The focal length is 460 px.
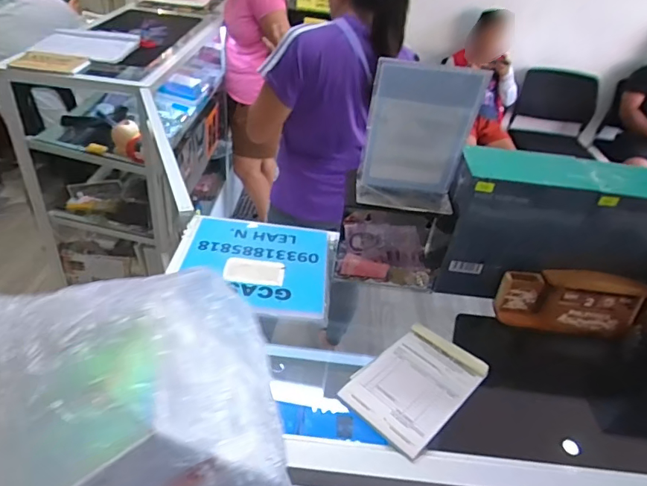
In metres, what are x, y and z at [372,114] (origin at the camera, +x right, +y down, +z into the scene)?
(0.059, -0.153, 0.554)

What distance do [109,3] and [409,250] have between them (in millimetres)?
2161

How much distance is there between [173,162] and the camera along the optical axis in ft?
2.85

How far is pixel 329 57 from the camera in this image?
1029 millimetres

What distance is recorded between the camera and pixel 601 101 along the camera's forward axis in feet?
6.75

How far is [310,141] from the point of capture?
116.3 cm

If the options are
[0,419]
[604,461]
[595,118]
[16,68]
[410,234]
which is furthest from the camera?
[595,118]

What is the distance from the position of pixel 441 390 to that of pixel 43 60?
1.24 metres

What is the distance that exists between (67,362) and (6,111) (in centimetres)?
131.2

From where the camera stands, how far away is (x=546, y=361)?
0.73 meters

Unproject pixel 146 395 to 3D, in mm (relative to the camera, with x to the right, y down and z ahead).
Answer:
(-80, 69, 210)

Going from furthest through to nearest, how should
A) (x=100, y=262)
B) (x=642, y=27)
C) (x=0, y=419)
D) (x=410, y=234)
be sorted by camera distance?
(x=642, y=27) → (x=100, y=262) → (x=410, y=234) → (x=0, y=419)

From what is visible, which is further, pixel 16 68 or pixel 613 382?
pixel 16 68

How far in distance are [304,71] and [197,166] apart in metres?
0.80

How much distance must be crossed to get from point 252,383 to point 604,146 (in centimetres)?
238.2

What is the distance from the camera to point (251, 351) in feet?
0.85

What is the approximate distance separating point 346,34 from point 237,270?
0.64 m

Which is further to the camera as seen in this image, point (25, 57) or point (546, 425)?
point (25, 57)

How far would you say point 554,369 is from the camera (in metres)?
0.75

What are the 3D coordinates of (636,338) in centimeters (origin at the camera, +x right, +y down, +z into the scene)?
(40.0, 12.2, 59.2)

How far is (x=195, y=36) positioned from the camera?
1563mm

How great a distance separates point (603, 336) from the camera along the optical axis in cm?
64.6

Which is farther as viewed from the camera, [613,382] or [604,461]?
[604,461]
